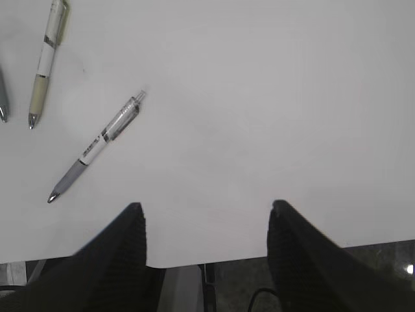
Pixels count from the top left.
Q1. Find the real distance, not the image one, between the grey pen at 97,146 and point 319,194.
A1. about 240 mm

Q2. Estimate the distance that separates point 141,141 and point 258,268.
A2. about 956 mm

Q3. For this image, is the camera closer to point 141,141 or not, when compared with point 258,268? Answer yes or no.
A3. yes

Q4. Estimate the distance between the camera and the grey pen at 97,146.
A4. about 327 mm

